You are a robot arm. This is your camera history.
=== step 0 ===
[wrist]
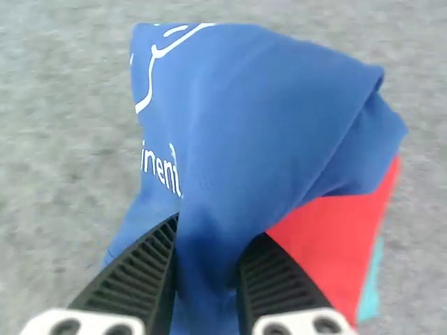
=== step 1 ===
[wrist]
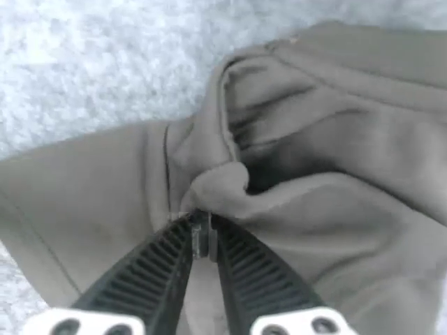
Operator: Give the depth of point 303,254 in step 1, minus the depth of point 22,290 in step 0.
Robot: -9.5 cm
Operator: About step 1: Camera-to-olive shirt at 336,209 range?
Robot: 12.8 cm
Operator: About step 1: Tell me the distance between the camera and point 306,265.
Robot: 14.1 cm
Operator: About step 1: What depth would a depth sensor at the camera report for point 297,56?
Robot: 10.4 cm
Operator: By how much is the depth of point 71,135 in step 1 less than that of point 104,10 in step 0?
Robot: 15.5 cm
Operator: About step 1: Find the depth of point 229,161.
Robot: 11.6 cm
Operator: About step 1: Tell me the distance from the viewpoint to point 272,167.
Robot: 12.3 cm
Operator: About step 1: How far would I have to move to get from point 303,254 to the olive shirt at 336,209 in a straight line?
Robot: 2.6 cm
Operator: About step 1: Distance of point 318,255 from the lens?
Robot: 13.8 cm
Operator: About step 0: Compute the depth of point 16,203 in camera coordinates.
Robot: 24.2 cm
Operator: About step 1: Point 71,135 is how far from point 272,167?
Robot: 8.1 cm
